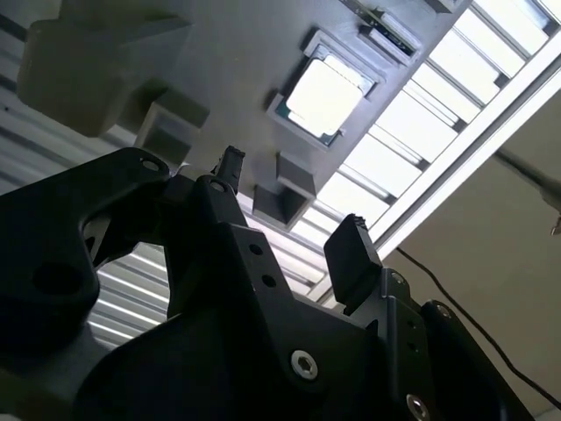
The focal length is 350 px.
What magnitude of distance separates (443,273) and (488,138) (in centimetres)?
127.4

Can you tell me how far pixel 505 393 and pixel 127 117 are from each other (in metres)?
0.267

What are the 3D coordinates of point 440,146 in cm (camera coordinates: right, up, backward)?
(13.0, 5.1, -27.9)

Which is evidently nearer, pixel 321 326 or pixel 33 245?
pixel 33 245

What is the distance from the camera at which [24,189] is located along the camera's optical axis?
0.072 metres

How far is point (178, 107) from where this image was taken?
230 millimetres

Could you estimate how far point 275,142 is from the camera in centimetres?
26.7

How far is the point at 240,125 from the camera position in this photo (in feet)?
0.855

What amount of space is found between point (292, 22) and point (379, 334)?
0.206 meters

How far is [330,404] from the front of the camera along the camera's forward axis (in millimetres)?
64

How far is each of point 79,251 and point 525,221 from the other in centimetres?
149.5

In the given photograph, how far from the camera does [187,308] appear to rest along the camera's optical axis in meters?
0.087

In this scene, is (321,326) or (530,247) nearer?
(321,326)

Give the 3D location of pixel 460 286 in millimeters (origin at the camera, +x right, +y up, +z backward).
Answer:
(759, -321, -1446)

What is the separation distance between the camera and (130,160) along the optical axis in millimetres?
98

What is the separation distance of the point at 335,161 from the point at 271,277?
0.688 ft

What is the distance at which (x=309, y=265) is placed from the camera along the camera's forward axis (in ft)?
1.125

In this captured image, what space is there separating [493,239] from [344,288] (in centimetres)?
142.4

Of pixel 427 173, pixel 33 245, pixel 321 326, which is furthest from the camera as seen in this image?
pixel 427 173

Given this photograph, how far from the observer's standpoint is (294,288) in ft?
1.180

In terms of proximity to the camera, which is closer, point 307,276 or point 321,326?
point 321,326

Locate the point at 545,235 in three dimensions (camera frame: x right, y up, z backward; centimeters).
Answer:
(101.2, -9.8, -130.6)

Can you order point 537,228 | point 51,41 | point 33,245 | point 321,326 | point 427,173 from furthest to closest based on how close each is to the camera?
point 537,228 > point 427,173 > point 51,41 > point 321,326 > point 33,245
